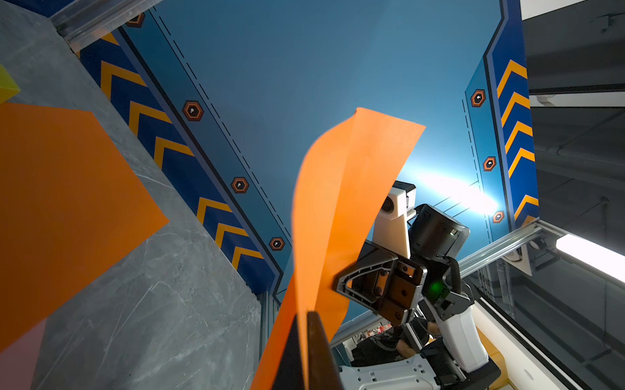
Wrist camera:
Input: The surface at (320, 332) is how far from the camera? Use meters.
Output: Around 0.071 m
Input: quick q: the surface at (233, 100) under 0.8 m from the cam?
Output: Yes
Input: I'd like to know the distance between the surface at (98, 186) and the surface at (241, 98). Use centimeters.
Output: Around 32.6 cm
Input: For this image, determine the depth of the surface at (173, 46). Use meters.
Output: Around 0.483 m
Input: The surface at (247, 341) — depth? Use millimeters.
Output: Around 497 mm
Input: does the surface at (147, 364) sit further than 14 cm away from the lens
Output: Yes
